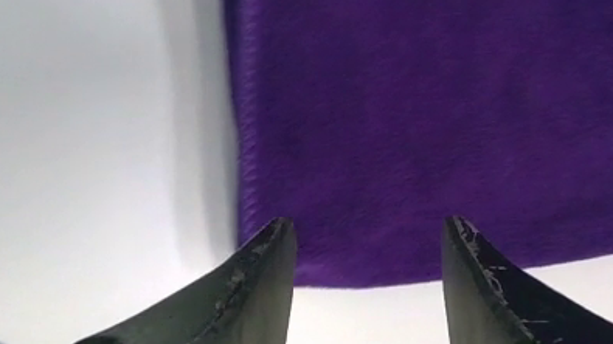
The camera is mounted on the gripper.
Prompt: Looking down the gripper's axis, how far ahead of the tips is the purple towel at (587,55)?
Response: 3 in in the pointing direction.

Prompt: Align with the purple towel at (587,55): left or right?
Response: I'd say right.

